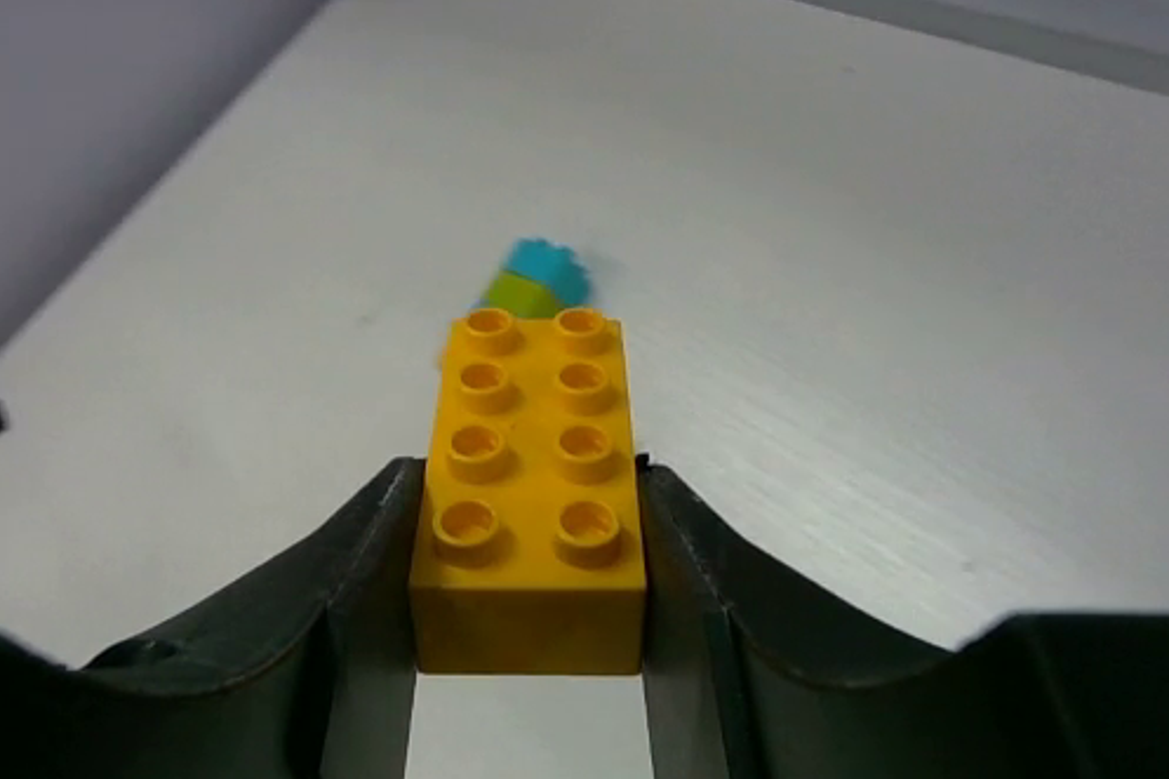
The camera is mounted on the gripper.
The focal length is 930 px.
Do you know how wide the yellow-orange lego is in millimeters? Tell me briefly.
Something like 30mm.
